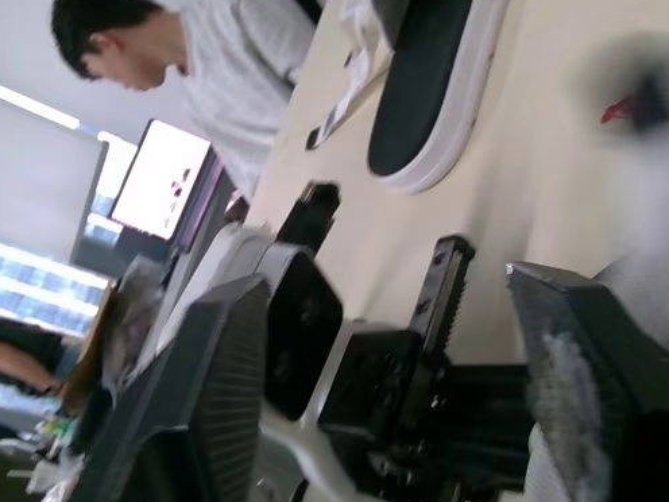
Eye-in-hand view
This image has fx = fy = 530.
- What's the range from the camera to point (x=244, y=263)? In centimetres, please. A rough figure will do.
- 16 centimetres.
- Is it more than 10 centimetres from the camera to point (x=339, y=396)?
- Yes.
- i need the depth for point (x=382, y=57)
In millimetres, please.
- 415 millimetres.
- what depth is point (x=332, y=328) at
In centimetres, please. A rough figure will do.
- 18 centimetres.
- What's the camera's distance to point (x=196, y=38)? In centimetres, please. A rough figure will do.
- 101 centimetres.
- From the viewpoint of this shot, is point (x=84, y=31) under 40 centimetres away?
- No.
